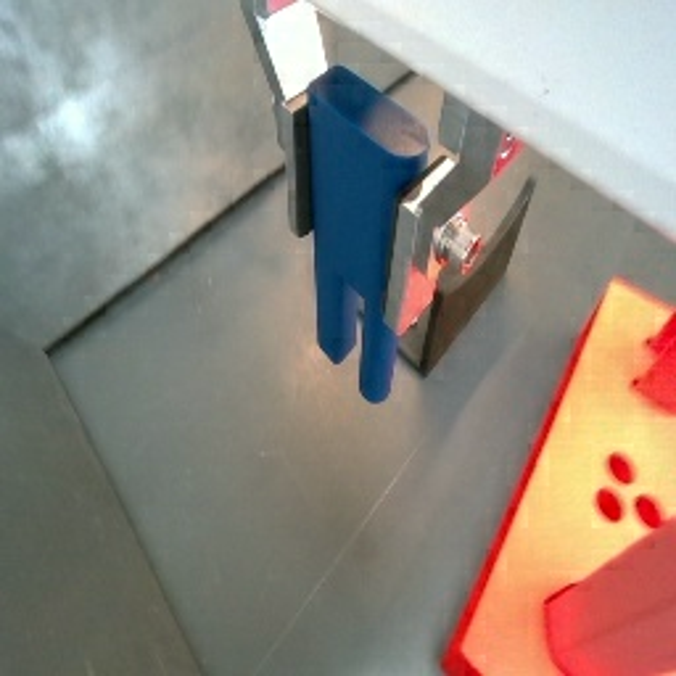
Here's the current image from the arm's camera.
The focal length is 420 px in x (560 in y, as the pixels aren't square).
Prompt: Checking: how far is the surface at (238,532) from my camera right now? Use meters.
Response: 0.270m

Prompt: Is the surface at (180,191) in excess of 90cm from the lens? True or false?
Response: false

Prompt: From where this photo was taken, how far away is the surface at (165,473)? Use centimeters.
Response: 28.9cm

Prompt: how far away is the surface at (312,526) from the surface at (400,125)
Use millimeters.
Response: 209mm

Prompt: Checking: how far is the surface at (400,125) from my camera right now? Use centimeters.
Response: 11.6cm

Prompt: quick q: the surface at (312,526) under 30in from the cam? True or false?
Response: true

